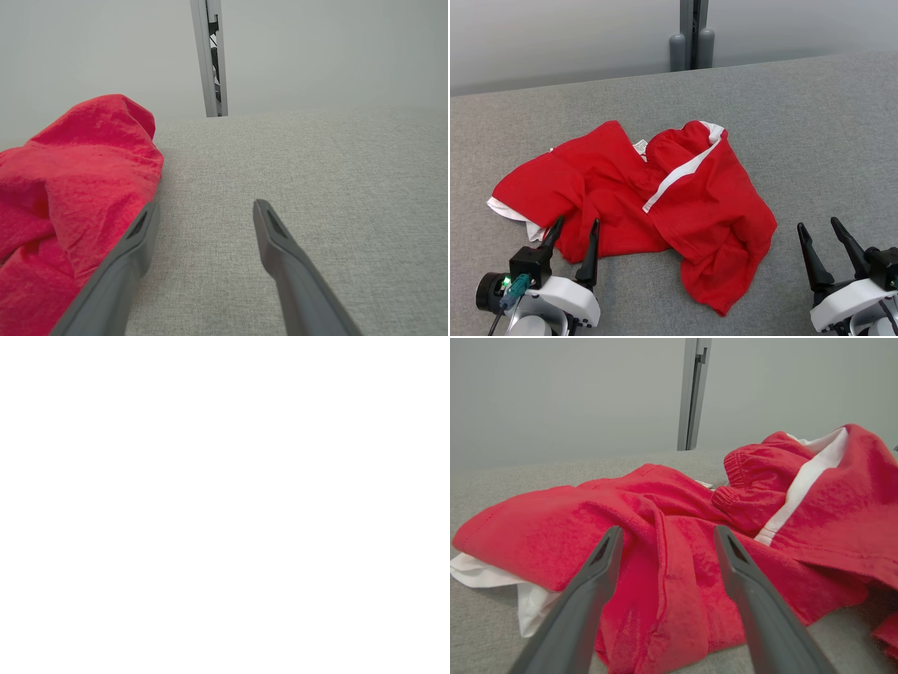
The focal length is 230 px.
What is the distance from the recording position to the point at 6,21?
58.2 cm

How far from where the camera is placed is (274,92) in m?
0.69

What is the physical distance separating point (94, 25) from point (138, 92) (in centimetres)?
19.4

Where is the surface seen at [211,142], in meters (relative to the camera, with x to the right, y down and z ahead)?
(-0.017, -0.035, 0.320)

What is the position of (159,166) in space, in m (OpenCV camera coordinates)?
(-0.059, -0.001, 0.208)

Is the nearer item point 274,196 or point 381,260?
point 381,260

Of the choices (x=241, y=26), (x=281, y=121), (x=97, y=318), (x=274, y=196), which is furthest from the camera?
(x=241, y=26)

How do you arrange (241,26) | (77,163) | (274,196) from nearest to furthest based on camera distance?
(77,163) < (274,196) < (241,26)

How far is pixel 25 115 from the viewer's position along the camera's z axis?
0.72 m

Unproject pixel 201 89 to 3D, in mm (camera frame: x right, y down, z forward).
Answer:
(-65, -226, 681)

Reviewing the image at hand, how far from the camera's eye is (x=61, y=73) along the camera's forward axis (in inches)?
25.74

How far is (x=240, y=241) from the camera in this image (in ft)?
0.59

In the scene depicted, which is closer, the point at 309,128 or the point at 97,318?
the point at 97,318

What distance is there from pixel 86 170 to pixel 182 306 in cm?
10.7

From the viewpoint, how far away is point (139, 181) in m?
0.16

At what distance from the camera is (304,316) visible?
0.199 feet

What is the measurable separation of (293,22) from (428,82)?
0.40 meters

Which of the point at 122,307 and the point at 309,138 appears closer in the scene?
the point at 122,307

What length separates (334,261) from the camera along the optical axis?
164mm

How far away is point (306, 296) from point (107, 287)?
5.7 cm

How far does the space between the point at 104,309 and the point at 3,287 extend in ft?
0.37

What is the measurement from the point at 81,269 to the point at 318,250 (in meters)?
0.16

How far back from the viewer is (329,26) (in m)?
0.60
